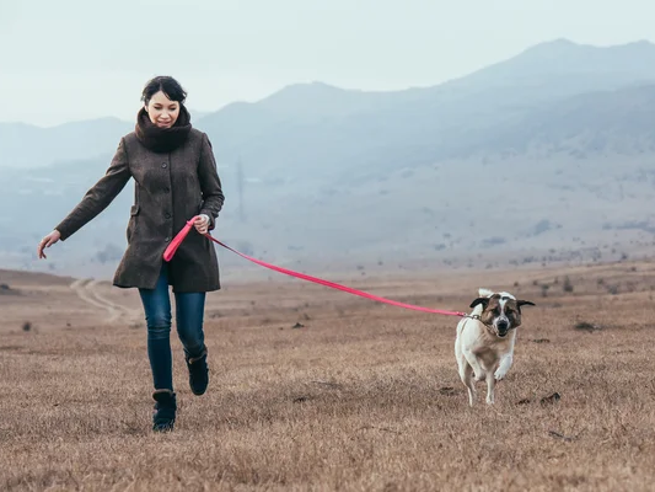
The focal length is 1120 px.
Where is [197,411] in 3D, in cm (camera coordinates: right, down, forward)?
(-121, 153, 1038)

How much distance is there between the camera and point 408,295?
62505 millimetres

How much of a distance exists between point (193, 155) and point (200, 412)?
8.85 ft

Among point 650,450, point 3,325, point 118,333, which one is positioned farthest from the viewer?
point 3,325

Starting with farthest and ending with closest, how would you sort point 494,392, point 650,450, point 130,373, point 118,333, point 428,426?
point 118,333
point 130,373
point 494,392
point 428,426
point 650,450

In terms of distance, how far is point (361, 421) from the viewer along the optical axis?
854 centimetres

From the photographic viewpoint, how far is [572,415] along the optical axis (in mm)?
8103

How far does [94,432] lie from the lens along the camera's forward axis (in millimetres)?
8983

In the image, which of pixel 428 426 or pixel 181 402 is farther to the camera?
pixel 181 402

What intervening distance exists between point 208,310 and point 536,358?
1744 inches

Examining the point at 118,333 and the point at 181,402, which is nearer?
the point at 181,402

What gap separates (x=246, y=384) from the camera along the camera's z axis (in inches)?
526

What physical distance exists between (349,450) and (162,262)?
2418 millimetres

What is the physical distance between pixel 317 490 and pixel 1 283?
69.6m

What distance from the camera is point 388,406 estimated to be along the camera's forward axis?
9860 millimetres

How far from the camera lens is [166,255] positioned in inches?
328

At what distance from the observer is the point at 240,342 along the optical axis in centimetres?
2188

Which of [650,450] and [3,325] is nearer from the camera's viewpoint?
[650,450]

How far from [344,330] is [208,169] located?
54.0 feet

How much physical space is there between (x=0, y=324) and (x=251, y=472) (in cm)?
4078

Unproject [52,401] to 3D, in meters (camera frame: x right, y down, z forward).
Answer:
(-3.00, 1.69, 12.17)

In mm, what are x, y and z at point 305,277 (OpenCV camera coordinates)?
(-191, 270, 9655)

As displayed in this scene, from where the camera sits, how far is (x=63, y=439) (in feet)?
27.8
